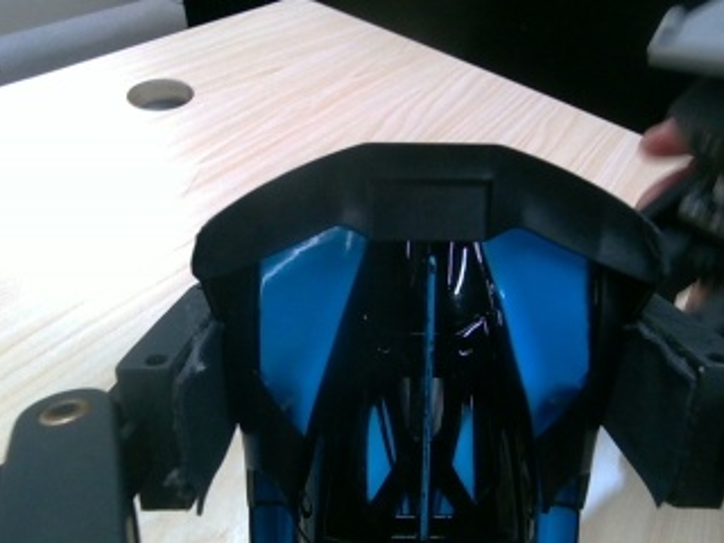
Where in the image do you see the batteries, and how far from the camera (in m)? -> I'd need a view that shows the batteries, and this one doesn't.
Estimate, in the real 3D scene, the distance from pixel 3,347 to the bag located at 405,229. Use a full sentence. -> I can't see the bag here.
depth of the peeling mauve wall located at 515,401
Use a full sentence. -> I can't tell, because I don't see any peeling mauve wall.
